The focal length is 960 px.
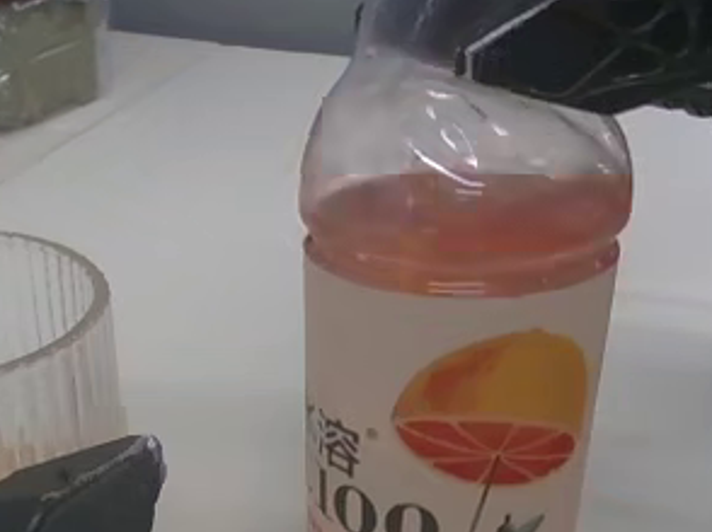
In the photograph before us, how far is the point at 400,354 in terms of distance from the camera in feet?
0.560

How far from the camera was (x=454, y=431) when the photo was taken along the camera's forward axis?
6.84 inches

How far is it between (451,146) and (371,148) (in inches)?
0.54

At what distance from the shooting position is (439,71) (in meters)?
0.168

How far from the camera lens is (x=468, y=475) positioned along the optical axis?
17.7 cm

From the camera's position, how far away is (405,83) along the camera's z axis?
168 mm

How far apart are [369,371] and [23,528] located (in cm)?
10.6

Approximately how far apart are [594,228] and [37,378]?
102 mm

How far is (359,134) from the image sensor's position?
0.553 ft

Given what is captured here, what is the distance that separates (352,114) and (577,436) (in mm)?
76

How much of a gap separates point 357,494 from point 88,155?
0.405 m

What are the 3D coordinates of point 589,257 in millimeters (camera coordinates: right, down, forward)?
(42, -1, 170)

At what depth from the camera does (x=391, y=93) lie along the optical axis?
168 mm

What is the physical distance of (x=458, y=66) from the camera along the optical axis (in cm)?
16.5

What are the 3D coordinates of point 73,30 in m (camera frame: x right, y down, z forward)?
(-0.168, -0.140, 0.595)

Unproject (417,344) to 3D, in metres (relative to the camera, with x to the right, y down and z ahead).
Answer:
(0.011, 0.014, 0.170)

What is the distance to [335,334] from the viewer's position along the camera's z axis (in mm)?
175

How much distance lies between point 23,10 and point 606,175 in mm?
467
